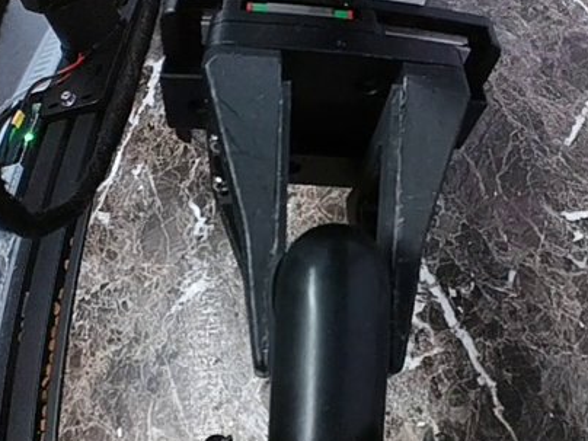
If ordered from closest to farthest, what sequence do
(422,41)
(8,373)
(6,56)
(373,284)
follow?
1. (373,284)
2. (422,41)
3. (8,373)
4. (6,56)

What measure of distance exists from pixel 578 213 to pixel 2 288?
370 mm

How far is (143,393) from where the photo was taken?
25.2 cm

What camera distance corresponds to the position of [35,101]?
414mm

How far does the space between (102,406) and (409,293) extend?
0.210 m

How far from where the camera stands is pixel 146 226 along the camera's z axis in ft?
1.020

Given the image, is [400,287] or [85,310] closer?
[400,287]

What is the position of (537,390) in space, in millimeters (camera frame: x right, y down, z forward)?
(116, 83, 212)

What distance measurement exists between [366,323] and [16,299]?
0.952 ft

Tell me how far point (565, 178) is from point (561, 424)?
0.146m

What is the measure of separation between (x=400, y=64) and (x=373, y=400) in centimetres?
8.3

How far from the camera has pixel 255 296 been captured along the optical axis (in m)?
0.110

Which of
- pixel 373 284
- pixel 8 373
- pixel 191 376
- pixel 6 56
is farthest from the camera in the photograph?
pixel 6 56

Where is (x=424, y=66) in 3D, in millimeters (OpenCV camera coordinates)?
(34, -40, 123)

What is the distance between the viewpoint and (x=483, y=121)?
30.3cm

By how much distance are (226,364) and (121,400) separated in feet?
0.210

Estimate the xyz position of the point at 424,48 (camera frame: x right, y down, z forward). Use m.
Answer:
(0.035, -0.046, 0.126)

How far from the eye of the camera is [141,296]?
11.19 inches

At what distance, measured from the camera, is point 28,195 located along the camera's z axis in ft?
1.148

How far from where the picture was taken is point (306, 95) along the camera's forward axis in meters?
0.136

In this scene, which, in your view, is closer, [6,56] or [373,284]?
[373,284]

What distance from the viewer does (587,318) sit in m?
0.224

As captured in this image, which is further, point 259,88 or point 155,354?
point 155,354
